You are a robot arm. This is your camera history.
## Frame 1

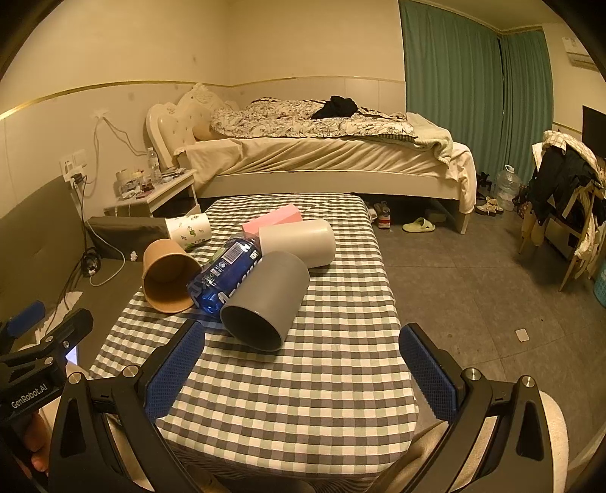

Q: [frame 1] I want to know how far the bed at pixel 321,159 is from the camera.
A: 123.9 cm
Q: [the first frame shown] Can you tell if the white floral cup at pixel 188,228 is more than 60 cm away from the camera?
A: No
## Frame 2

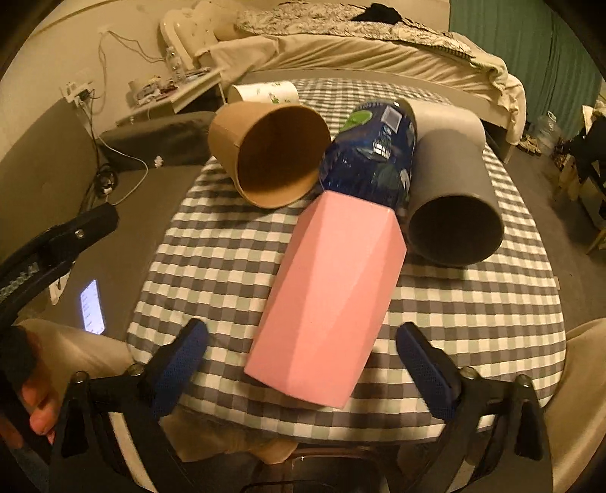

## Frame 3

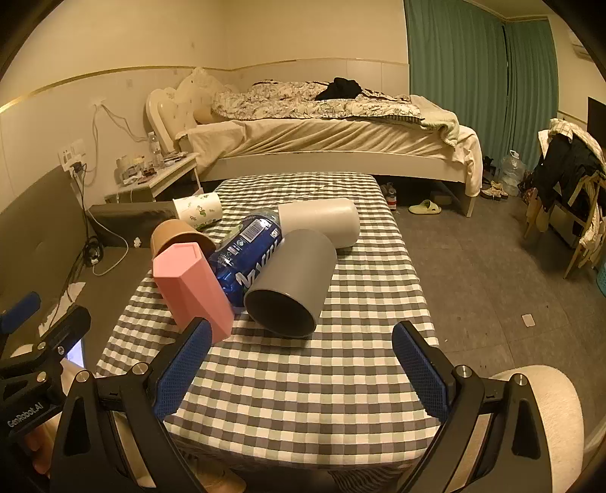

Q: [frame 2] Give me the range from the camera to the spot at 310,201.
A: 19.8 cm
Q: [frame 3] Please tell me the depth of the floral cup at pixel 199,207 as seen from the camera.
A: 36.3 cm
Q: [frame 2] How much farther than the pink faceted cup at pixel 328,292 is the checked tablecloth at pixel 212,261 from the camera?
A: 7.6 cm
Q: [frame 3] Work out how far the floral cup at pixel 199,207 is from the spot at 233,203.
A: 10.8 cm
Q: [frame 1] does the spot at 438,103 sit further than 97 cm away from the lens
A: Yes
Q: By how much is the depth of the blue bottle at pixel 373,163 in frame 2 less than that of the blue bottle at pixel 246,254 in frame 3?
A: 10.1 cm
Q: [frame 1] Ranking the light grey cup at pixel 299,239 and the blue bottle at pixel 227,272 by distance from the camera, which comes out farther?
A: The light grey cup
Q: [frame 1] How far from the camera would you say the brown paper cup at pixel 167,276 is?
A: 32.7 cm
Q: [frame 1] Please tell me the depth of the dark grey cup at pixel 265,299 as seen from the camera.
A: 21.2 cm
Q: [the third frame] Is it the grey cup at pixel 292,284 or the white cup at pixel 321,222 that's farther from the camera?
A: The white cup
